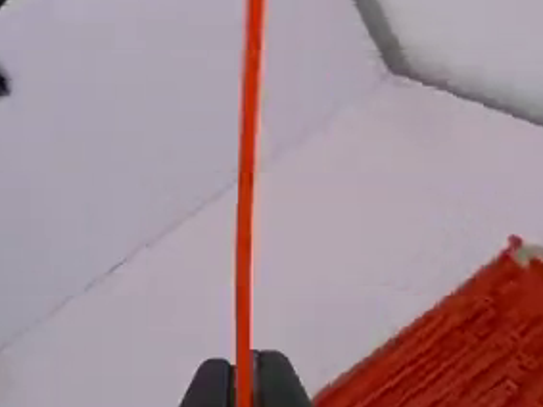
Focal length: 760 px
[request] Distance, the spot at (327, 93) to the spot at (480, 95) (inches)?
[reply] 7.8 in.
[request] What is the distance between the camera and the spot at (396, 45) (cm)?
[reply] 97.7 cm.
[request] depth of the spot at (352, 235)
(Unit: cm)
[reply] 75.2 cm.
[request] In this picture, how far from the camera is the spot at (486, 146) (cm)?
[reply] 75.8 cm.
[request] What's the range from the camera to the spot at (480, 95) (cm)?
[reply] 86.1 cm.
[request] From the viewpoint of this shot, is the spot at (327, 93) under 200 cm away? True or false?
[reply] True.
